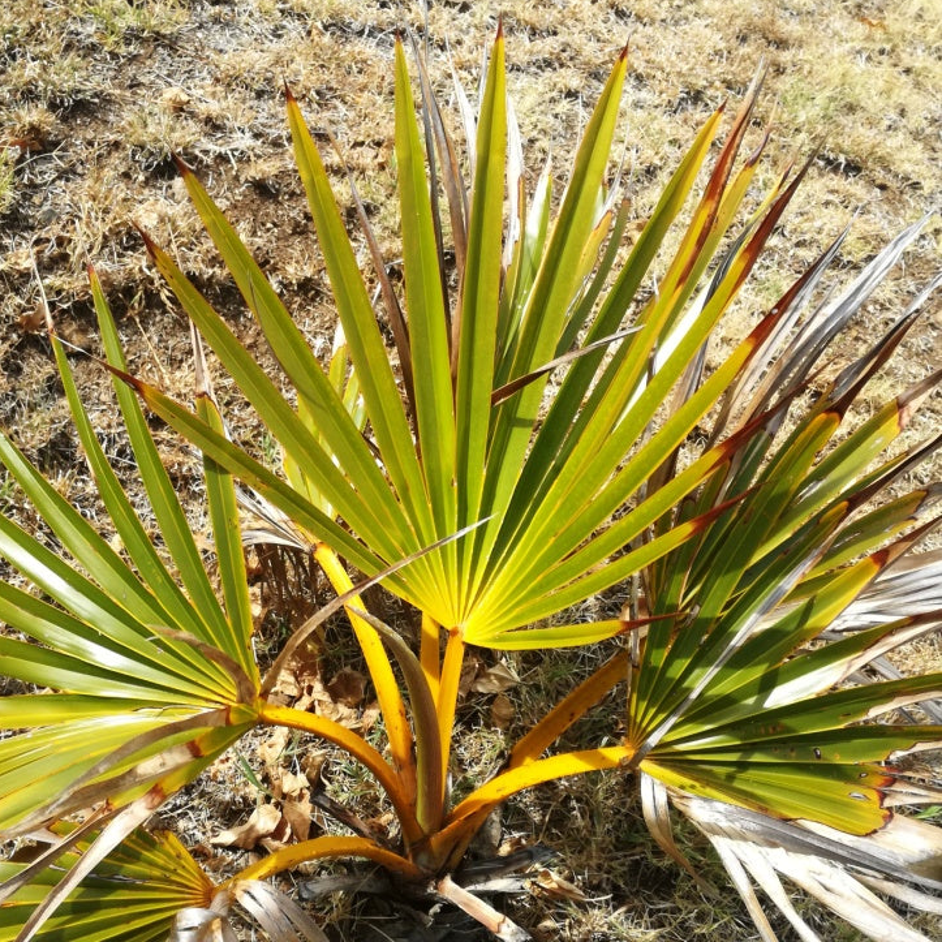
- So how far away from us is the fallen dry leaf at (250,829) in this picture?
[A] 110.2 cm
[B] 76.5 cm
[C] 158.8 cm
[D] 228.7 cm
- A
